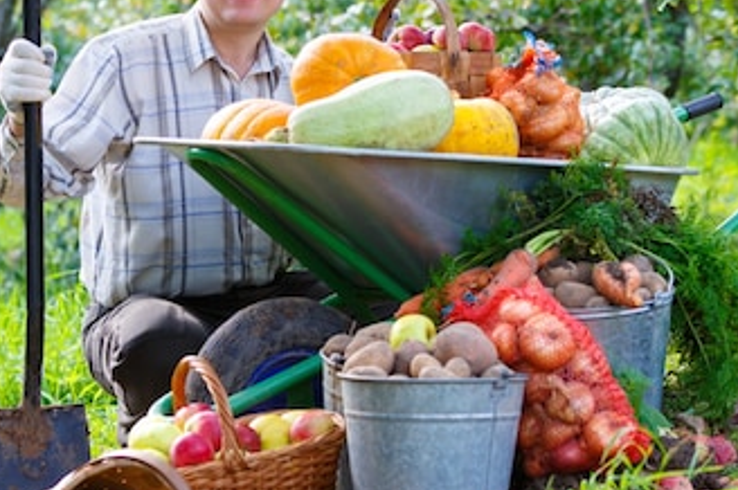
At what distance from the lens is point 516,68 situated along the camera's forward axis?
3.59 metres

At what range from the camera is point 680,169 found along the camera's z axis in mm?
3529

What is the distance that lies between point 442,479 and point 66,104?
1538 mm

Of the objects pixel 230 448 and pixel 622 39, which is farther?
pixel 622 39

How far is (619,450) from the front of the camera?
2899 millimetres

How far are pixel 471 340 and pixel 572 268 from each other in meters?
0.46

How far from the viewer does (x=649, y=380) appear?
3196 mm

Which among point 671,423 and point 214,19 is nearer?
point 671,423

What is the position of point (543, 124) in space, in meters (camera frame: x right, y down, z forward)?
(0.38, -0.26, 3.43)

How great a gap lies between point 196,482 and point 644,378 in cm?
93

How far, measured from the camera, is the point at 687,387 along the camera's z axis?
361 centimetres

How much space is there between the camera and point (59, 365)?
17.1 feet

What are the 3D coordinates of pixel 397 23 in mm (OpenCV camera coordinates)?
(111, -877, 6232)

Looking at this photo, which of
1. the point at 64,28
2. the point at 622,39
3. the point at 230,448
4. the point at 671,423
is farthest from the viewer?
the point at 64,28

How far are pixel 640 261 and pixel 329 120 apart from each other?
28.8 inches

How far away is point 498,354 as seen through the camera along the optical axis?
3.02 meters

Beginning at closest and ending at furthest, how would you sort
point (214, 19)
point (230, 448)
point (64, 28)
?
point (230, 448), point (214, 19), point (64, 28)

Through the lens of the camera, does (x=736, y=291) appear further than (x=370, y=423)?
Yes

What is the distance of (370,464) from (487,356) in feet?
0.96

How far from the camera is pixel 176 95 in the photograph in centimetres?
405

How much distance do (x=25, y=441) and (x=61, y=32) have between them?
6827 millimetres

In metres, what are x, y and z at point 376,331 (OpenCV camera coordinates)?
(0.02, 0.17, 3.12)

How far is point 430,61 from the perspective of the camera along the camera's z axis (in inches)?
142
